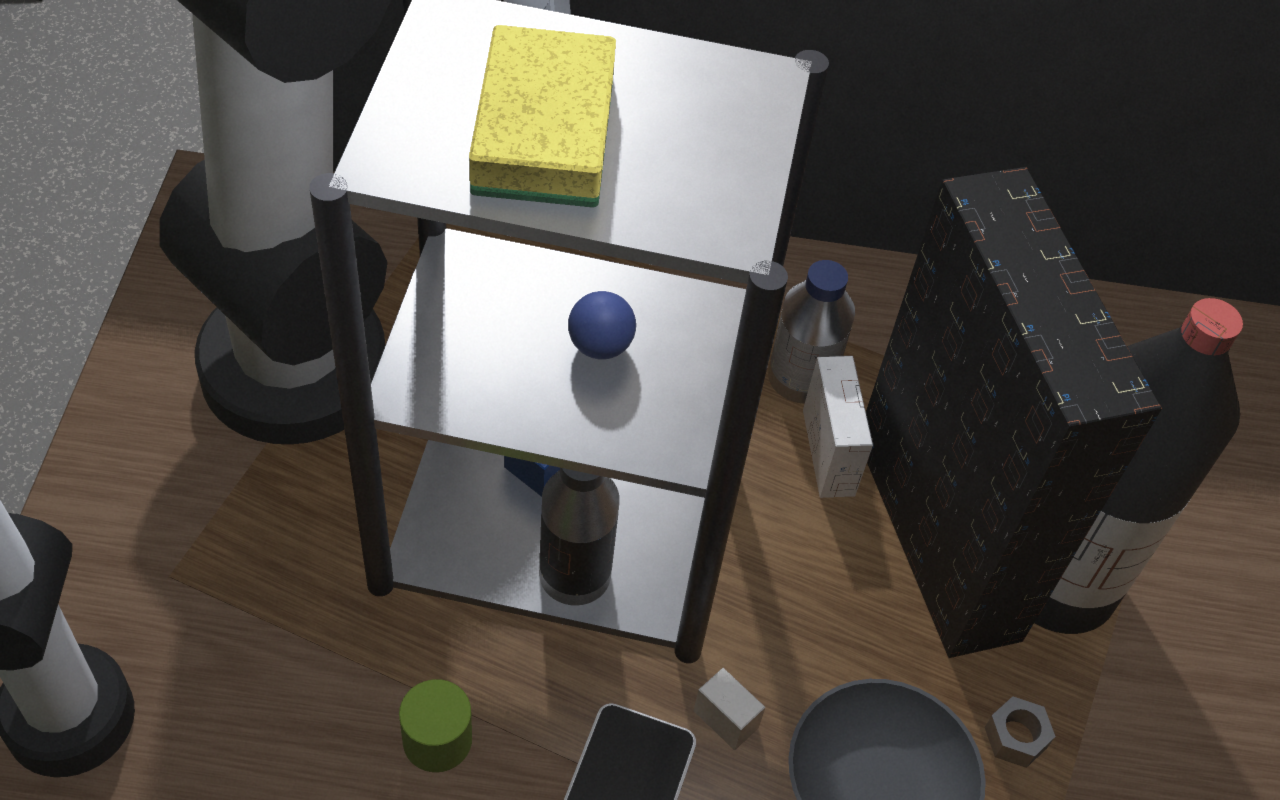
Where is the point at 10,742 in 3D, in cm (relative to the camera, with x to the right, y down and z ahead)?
(-40.1, 21.8, 97.8)

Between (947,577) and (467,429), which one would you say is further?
(947,577)

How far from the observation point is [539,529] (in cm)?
112.5

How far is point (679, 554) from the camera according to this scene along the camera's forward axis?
44.12 inches

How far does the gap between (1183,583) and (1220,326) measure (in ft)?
1.070

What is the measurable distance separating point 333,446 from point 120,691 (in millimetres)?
249

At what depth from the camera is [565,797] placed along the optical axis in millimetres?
1009

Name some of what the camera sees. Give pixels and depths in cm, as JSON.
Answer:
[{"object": "cylinder", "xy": [436, 725], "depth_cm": 99.3}, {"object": "box", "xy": [837, 427], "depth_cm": 112.2}]

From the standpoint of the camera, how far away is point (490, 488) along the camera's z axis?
1.142 meters

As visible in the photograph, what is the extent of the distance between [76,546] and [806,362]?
554mm

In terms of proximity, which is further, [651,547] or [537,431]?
[651,547]

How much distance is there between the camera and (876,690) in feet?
3.449

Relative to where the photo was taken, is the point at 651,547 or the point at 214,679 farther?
the point at 651,547

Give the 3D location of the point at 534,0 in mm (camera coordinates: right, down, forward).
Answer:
(-80, -305, 1172)

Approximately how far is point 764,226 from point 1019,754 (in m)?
0.465

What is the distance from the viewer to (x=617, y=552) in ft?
3.668

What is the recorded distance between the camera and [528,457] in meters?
0.929

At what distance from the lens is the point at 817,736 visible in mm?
1041
